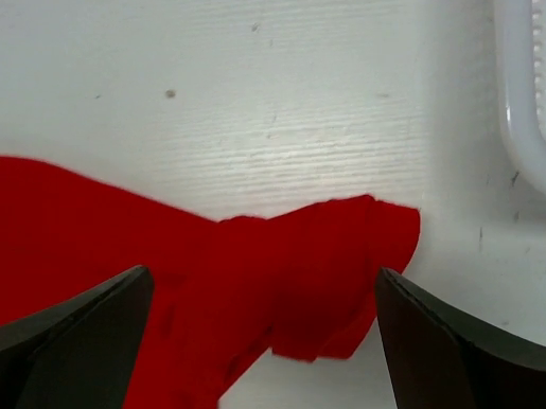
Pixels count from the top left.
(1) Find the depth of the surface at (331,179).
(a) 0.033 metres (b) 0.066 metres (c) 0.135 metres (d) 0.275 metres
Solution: d
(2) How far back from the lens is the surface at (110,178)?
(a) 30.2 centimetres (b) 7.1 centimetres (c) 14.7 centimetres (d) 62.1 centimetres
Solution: a
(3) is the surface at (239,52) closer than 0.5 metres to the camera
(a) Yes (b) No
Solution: a
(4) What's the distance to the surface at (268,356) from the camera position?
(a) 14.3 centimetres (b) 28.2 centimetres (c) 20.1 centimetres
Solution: b
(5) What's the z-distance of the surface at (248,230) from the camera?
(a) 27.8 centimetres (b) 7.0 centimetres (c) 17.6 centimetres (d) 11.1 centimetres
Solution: a
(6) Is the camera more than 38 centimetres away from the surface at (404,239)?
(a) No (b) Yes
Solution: a
